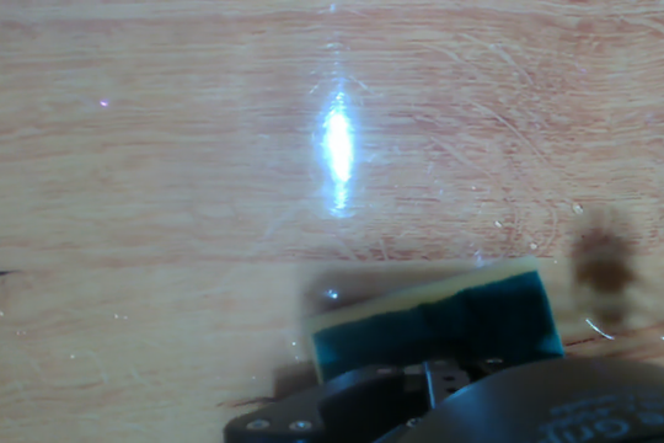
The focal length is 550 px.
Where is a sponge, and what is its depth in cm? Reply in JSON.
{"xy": [474, 315], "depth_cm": 21.3}
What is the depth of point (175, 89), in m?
0.229
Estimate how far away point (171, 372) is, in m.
0.232
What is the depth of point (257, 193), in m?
0.231
